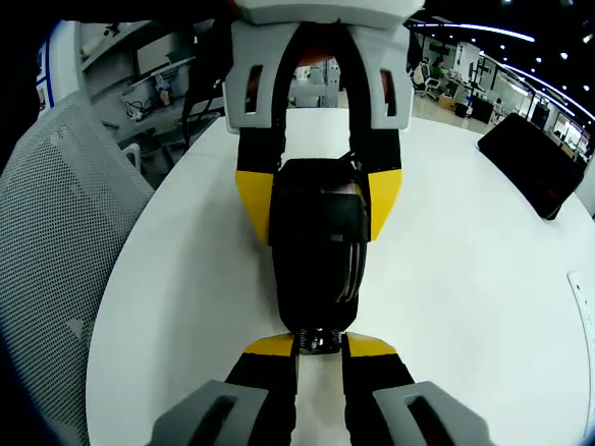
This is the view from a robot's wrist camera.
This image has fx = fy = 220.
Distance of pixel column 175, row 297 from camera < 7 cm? No
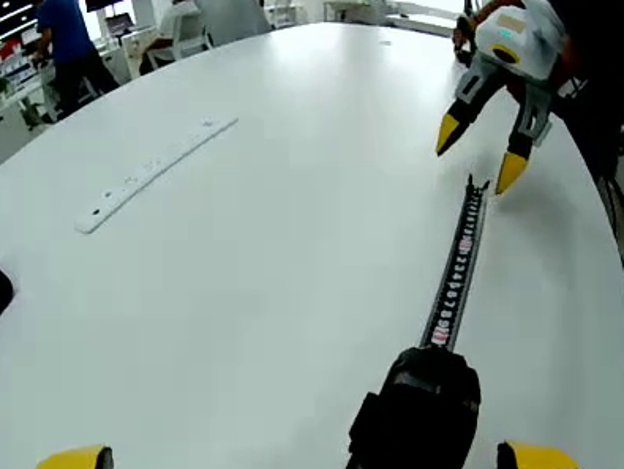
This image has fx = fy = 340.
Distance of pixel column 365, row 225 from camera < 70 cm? Yes
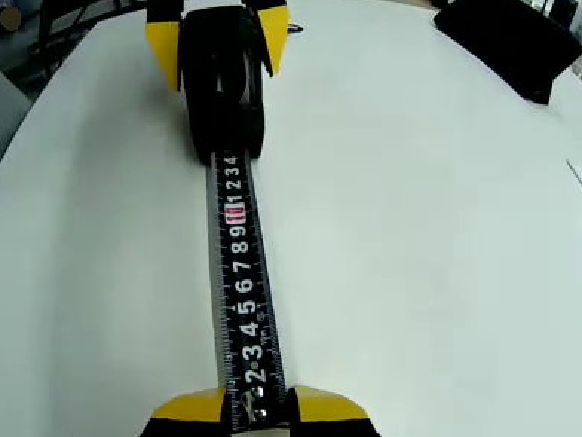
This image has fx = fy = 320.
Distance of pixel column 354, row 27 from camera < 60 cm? Yes
